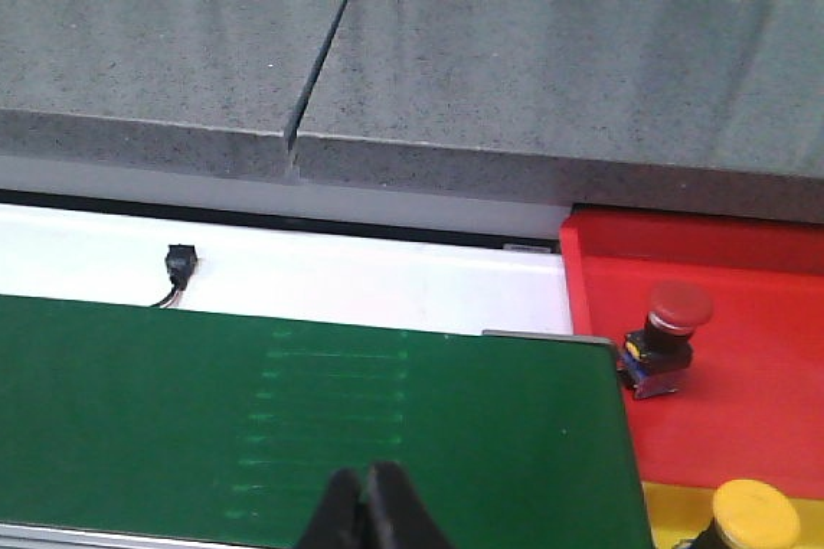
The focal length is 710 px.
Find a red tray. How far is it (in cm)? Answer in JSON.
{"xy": [745, 418], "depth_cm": 46.5}
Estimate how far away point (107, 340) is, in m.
0.409
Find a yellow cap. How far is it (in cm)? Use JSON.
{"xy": [758, 525], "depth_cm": 32.8}
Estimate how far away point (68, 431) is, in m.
0.365
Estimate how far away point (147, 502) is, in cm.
33.8
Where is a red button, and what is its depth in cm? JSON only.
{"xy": [682, 303], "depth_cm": 43.0}
